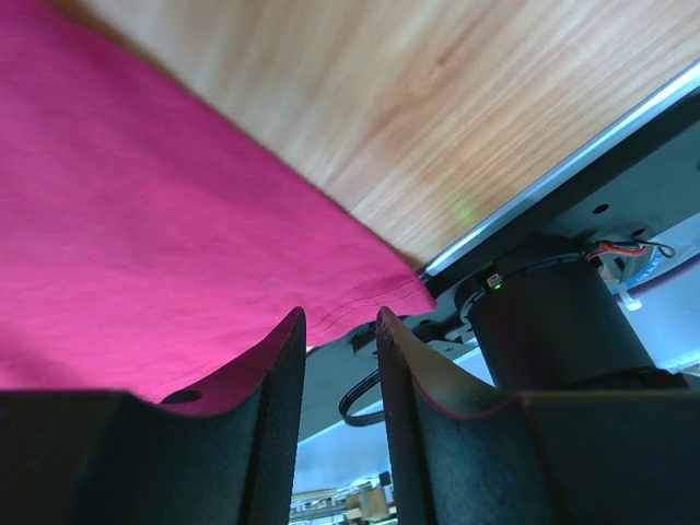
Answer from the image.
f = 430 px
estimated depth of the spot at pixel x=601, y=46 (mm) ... 118
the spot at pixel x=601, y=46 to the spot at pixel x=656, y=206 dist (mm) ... 100
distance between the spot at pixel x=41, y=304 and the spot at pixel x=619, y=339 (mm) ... 225
